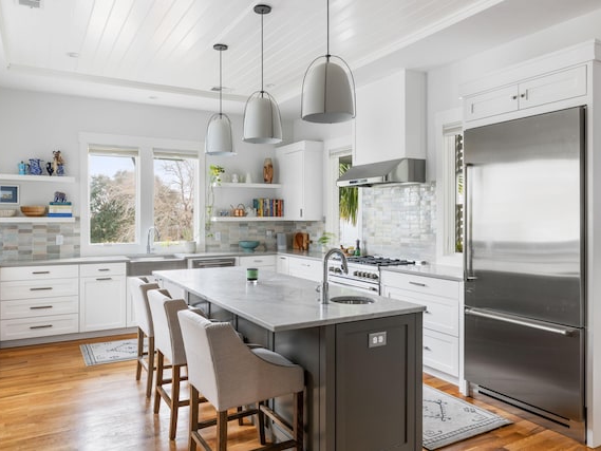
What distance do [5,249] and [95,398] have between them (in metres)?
2.58

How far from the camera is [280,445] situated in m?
2.38

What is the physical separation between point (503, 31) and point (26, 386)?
15.1ft

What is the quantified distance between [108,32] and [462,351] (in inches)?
147

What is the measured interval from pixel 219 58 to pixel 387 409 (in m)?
3.43

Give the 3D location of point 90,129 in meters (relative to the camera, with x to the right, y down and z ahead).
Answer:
(-2.50, -1.14, 5.56)

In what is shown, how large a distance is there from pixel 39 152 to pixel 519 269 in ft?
16.5

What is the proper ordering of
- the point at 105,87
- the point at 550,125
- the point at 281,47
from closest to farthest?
the point at 550,125, the point at 281,47, the point at 105,87

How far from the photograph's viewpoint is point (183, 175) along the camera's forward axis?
245 inches

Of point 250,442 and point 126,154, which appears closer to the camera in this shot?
point 250,442

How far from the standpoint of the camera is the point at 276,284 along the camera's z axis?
130 inches

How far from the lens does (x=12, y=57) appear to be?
14.2ft

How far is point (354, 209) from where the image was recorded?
5.79m

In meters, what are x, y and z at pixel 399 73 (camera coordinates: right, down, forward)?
(0.95, -1.45, 4.54)

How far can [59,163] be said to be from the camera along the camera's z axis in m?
5.32

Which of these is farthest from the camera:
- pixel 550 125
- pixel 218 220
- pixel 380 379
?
pixel 218 220

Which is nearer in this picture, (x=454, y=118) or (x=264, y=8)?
(x=264, y=8)

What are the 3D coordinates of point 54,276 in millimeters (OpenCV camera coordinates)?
(-2580, 532, 4897)

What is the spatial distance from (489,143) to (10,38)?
3.87 meters

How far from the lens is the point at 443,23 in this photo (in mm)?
3512

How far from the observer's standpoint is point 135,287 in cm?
353

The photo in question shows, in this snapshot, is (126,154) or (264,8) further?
(126,154)

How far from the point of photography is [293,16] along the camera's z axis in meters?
3.47
